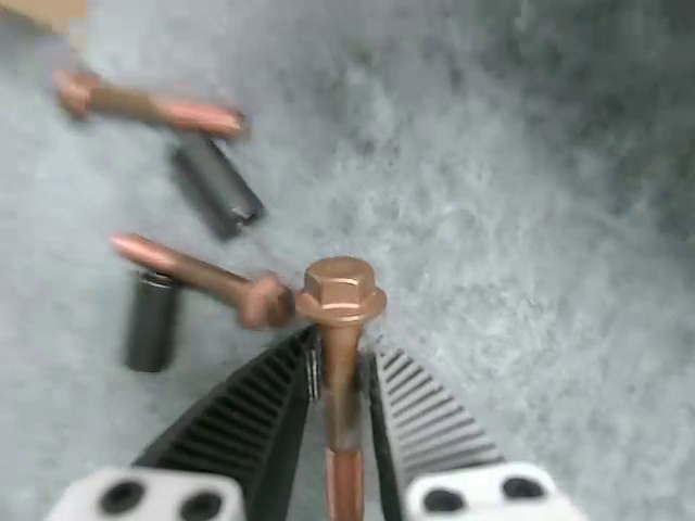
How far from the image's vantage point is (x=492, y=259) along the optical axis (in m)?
0.150

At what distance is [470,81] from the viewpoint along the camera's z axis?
0.482ft

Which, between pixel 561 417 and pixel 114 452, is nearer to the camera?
pixel 561 417

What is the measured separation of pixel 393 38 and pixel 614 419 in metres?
0.131

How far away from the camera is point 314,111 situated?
0.162 m

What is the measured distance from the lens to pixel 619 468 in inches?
5.62

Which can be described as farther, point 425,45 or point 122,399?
point 122,399

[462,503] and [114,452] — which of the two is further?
[114,452]

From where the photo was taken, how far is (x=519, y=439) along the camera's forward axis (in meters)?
0.150

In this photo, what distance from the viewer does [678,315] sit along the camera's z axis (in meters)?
0.136

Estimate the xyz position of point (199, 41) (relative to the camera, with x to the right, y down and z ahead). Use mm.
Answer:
(-52, -76, 172)

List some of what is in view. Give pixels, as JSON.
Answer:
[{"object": "copper-coloured hex-head metal bolt", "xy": [342, 301]}]

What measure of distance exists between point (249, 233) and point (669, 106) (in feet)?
0.436

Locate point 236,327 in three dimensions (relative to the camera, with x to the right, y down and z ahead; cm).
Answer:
(-4.1, 2.5, 17.7)

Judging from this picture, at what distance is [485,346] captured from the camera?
152mm

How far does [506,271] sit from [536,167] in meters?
0.032

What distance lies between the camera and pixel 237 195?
16.4 cm

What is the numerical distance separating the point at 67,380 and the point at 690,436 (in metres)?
0.221
